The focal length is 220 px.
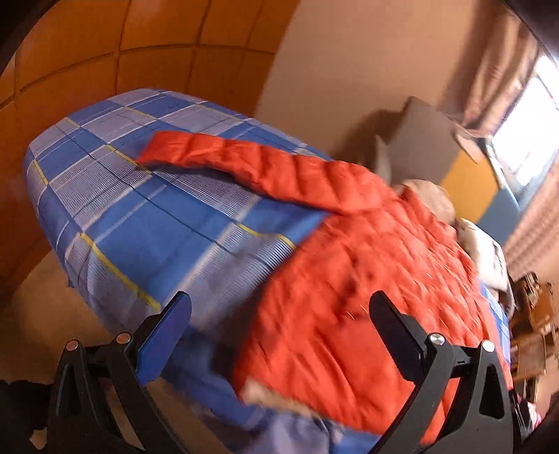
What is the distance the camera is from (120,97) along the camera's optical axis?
472 mm

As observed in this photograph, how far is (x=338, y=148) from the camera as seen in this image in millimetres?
1411

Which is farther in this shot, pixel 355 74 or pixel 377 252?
pixel 355 74

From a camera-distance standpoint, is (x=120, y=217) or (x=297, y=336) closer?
(x=297, y=336)

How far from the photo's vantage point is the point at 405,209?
454mm

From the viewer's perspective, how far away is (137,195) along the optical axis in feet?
0.89

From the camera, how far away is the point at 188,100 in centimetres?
54.5

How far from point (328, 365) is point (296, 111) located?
158.0 cm

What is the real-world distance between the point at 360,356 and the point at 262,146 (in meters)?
0.39

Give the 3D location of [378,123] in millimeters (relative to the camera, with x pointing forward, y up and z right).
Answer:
(1161, 722, 654)

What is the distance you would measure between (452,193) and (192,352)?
4.337ft

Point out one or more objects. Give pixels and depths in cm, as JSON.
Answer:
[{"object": "jacket", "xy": [356, 279], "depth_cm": 25.3}]

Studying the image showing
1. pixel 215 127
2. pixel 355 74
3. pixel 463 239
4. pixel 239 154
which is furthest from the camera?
pixel 355 74

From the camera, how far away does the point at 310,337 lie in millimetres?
190

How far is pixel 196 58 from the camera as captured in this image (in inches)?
26.74

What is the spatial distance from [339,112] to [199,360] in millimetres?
1511

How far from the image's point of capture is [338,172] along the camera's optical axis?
40.7 centimetres

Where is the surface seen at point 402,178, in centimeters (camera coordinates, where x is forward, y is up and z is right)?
(98.2, 29.4, 65.9)
